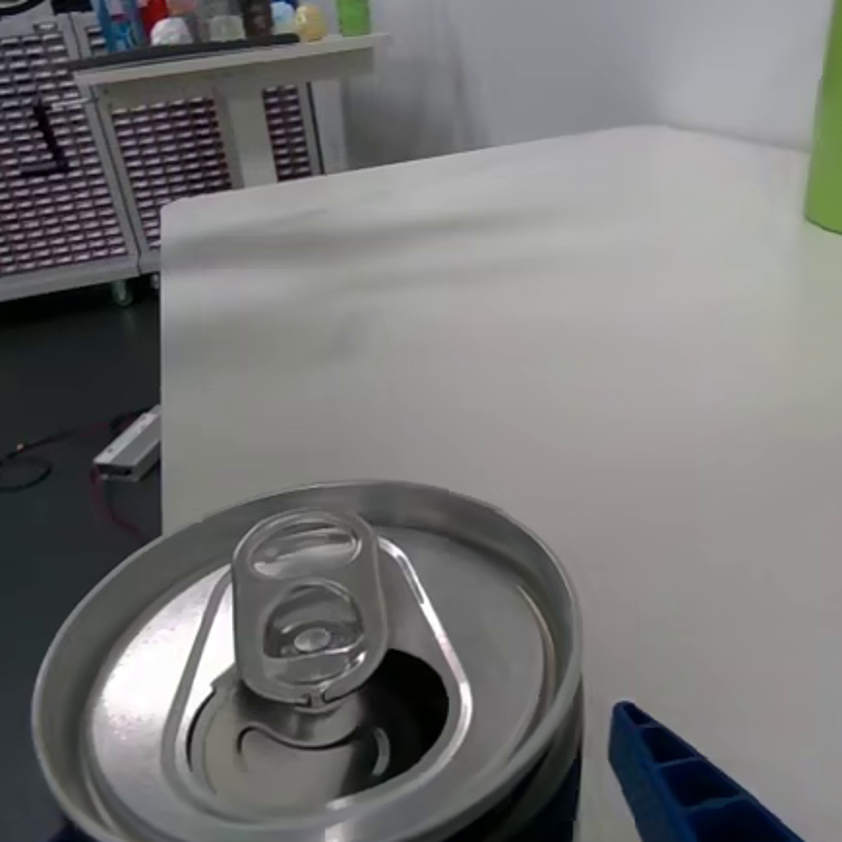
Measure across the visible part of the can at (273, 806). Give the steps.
True size ≈ 4.6 cm
Edges: (60, 806), (575, 806)
Size in pixels = 575 − 60 = 515 px
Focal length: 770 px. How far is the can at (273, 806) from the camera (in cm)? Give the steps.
Depth = focal length × true size / size in pixels = 770 × 4.6 / 515 = 6.9 cm
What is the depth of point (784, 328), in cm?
37.9
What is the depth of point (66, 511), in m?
1.963
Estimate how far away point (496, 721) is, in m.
0.066
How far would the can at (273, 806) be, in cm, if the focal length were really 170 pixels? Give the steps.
Depth = focal length × true size / size in pixels = 170 × 4.6 / 515 = 1.5 cm
